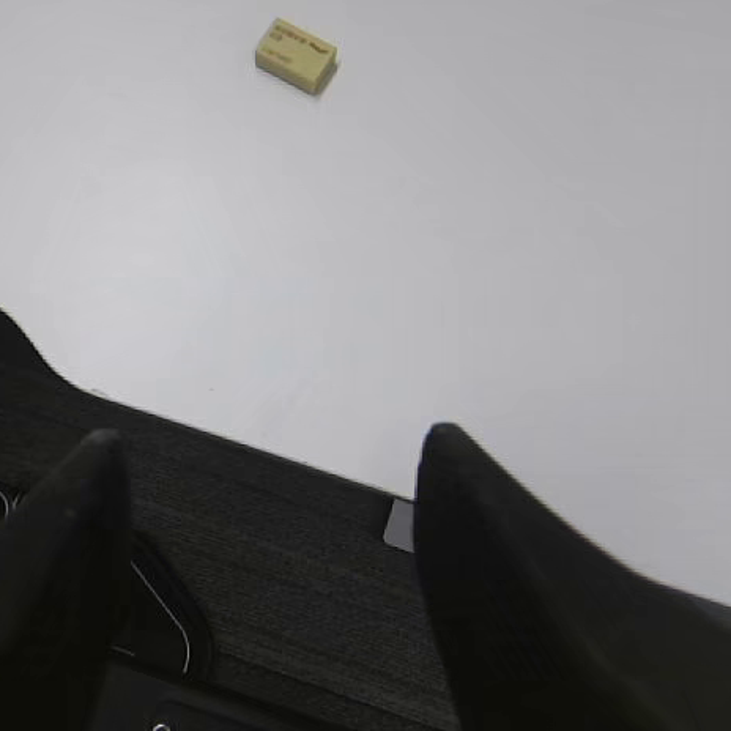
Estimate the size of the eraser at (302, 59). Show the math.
Physical size ≈ 3.4 cm
Endpoints: (263, 39), (330, 74)
Size in pixels = √((330 − 263)² + (74 − 39)²) = 76 px
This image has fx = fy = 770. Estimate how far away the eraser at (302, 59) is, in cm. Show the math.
Distance from the camera = focal length × physical size / size in pixels = 770 × 3.4 / 76 = 34.4 cm
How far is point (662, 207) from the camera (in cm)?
34.4
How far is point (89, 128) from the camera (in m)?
0.35
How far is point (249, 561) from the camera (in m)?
1.00
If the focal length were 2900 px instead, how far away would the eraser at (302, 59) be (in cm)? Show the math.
Distance from the camera = focal length × physical size / size in pixels = 2900 × 3.4 / 76 = 129.7 cm
